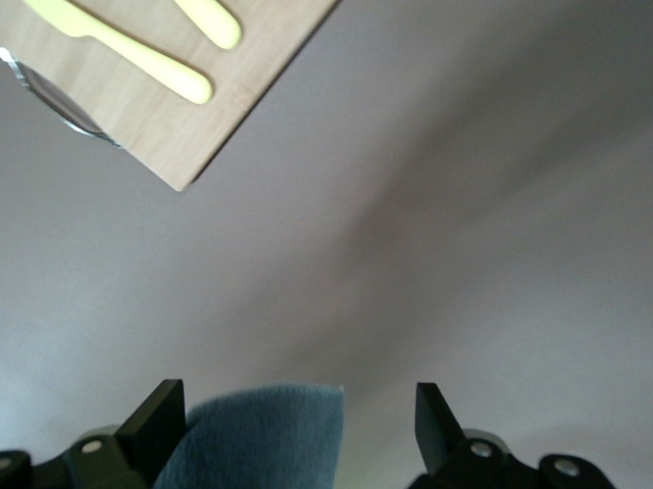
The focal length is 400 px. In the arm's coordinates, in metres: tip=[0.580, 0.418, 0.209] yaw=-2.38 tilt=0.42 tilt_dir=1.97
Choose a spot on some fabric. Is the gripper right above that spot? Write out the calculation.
Fabric: pixel (272, 437)
Going straight down, the gripper lands at: (303, 389)
Error right in the picture ≈ -0.008 m
Error up in the picture ≈ -0.007 m
Picture right, in the arm's axes = (cos(yaw), sin(yaw)) = (cos(-2.38), sin(-2.38)) = (-0.724, -0.690)
Picture up, in the arm's axes = (-sin(yaw), cos(yaw)) = (0.690, -0.724)
Move = error right · picture right + error up · picture up = -0.008 · (-0.724, -0.690) + (-0.007) · (0.690, -0.724) = (0.001, 0.011) m
Target = tip + move = (0.580, 0.418) + (0.001, 0.011) = (0.581, 0.429) m
Distance to move = √(0.001² + 0.011²) = 0.011 m
Lined up (within 0.02 m)? 0.011 < 0.02, so yes
